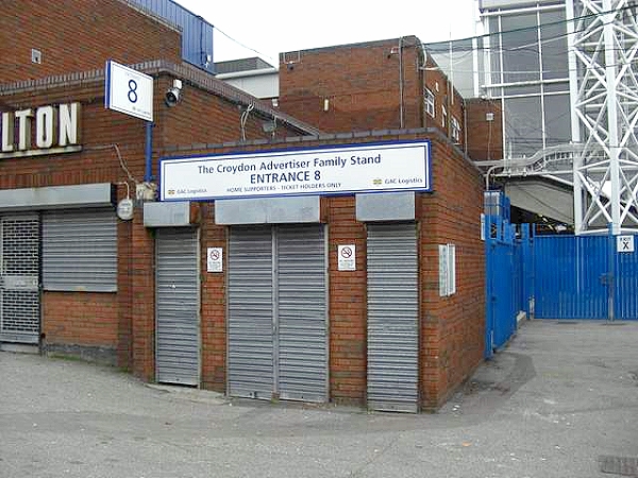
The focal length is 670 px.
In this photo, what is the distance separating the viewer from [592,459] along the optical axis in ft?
21.6

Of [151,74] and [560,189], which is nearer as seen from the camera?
[151,74]

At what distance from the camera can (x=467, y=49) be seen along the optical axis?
29875mm

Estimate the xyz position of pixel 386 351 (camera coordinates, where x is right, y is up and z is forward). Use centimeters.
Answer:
(84, -139, 830)

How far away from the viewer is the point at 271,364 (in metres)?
8.89

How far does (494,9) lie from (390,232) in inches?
1193

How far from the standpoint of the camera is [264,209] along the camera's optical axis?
8.67m

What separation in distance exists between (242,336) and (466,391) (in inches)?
132

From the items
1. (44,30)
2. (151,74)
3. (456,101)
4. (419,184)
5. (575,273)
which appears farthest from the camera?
(456,101)

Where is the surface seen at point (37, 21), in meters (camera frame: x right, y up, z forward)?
(-5.65, 4.37, 13.42)

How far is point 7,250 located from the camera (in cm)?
1125

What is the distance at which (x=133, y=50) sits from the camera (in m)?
17.0

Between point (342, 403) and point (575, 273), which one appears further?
point (575, 273)

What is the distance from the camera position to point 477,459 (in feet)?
21.1

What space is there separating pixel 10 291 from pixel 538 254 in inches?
620

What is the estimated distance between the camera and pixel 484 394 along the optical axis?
9.55 metres

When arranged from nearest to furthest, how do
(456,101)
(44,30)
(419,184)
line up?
(419,184) < (44,30) < (456,101)

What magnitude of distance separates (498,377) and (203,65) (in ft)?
60.3

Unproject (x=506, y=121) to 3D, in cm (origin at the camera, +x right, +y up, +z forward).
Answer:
(992, 621, 3531)

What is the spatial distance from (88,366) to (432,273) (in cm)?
549

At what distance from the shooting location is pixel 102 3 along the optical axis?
15750mm

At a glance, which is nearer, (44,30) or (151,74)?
(151,74)

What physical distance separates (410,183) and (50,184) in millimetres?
5934
